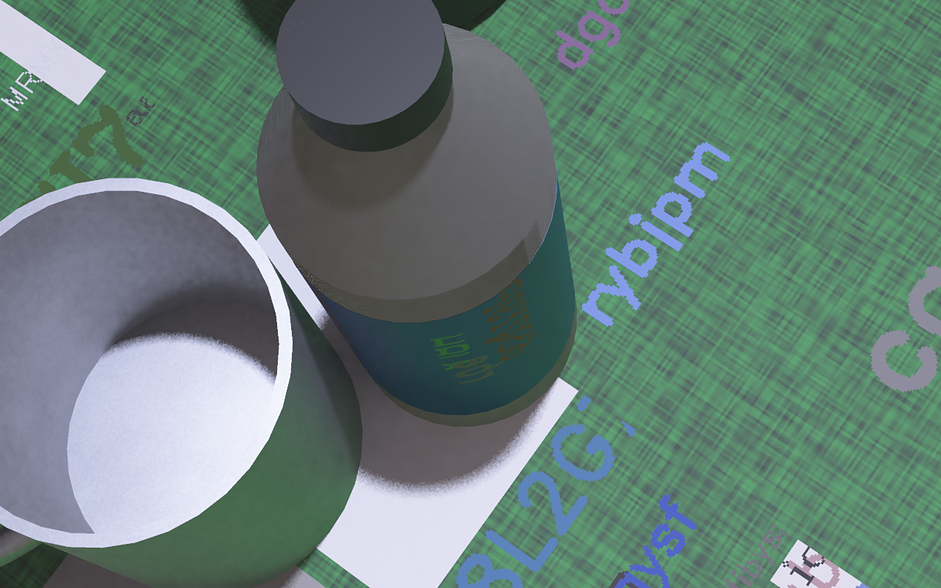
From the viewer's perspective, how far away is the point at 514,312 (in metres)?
0.372

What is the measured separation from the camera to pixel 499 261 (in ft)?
1.104

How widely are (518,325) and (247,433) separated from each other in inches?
4.20

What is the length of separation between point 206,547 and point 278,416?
0.141 feet

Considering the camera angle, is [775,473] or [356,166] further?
[775,473]

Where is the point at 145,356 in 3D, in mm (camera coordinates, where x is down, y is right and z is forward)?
(17, -90, 465)

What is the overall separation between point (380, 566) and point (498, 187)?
15.3cm

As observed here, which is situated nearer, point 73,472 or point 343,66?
point 343,66

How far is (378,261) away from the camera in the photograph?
32.9cm

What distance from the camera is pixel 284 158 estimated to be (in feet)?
1.079

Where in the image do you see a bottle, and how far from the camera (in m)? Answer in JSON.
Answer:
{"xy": [420, 205], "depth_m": 0.319}

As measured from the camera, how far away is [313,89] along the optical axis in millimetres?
292

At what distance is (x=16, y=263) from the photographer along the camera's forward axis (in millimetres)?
395

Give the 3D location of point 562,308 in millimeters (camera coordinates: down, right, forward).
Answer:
(4, 23, 415)

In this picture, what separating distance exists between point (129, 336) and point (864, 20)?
0.226m

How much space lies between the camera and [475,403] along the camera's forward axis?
0.428 m

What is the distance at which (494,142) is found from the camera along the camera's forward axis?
32.4cm

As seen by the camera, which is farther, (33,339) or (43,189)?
(43,189)
